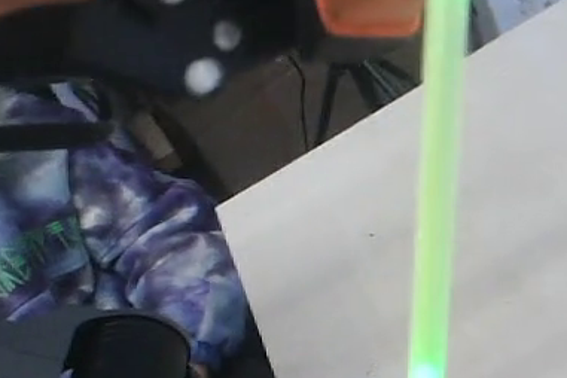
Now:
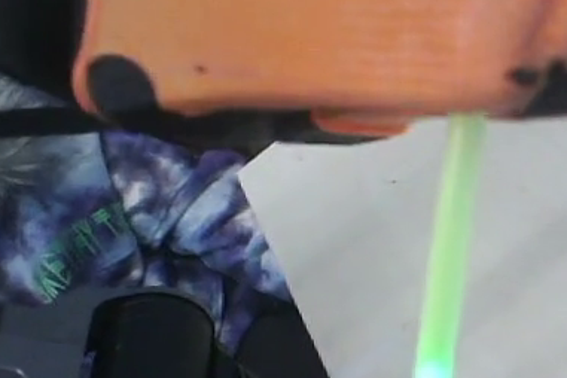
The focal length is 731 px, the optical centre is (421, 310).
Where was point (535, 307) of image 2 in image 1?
[494, 368]
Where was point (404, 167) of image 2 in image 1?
[381, 222]
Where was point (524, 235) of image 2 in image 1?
[490, 300]
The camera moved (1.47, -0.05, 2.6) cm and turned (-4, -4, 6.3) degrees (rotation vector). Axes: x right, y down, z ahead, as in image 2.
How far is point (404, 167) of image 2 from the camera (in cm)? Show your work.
Same point in image 1: (381, 222)
Lens distortion: small
Without the rotation = (381, 222) rotated by (4, 4, -6.3) degrees = (420, 172)
Shift in x = 420 - 404 = 16 px
Pixels from centre = 420 - 421 = -1 px
Depth = (focal length * move right - pixels from centre * move ahead) / shift = (731 * 1.47 - (-1) * 2.6) / 16 = (1074.57 - (-2.6)) / 16 = 1077.17 / 16 = 67.3 cm
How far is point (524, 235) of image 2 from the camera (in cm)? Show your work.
Same point in image 1: (490, 300)
Lens distortion: small
Without the rotation = (490, 300) rotated by (4, 4, -6.3) degrees = (538, 238)
Shift in x = 538 - 524 = 14 px
Pixels from centre = 538 - 421 = 117 px
Depth = (focal length * move right - pixels from centre * move ahead) / shift = (731 * 1.47 - 117 * 2.6) / 14 = (1074.57 - 304.2) / 14 = 770.37 / 14 = 55.0 cm
